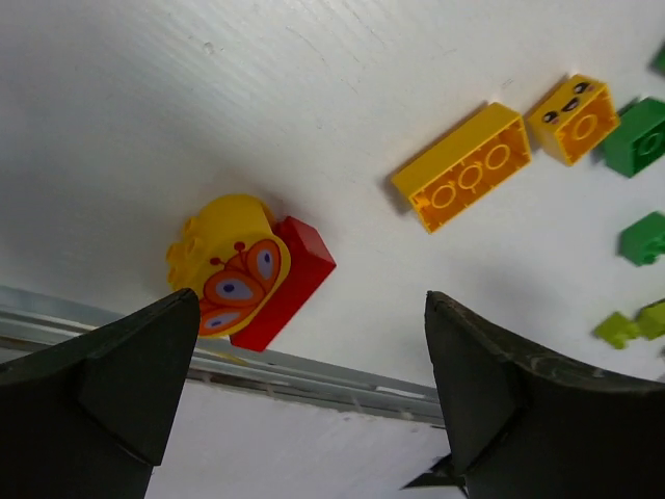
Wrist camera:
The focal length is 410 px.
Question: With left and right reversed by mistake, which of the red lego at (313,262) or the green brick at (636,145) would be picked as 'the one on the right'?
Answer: the red lego

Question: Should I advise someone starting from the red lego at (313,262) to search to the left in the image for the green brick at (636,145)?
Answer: no

